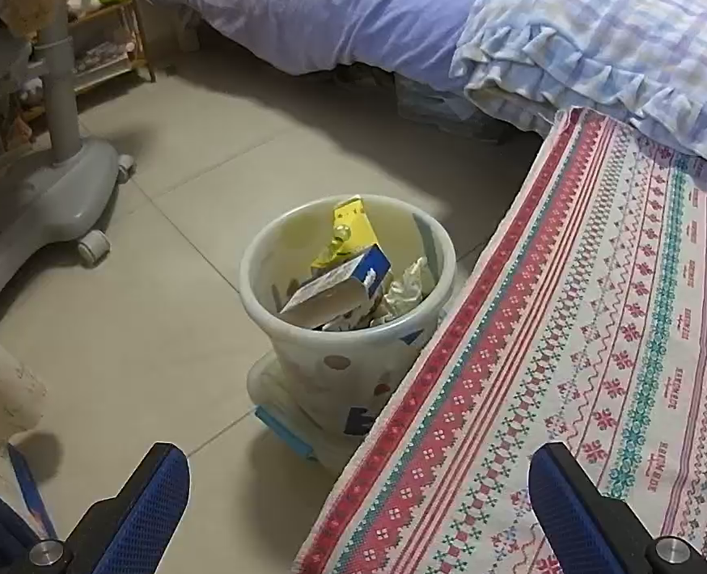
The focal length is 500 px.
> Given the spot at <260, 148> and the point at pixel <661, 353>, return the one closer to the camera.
point at pixel <661, 353>
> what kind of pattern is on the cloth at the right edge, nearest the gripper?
It has red, green and white bands with small geometric and floral motifs.
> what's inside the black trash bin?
bin is white, not black; it holds some packaging trash
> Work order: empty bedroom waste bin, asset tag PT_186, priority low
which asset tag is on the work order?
PT_186
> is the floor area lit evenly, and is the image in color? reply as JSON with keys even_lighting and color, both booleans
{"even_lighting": false, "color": true}
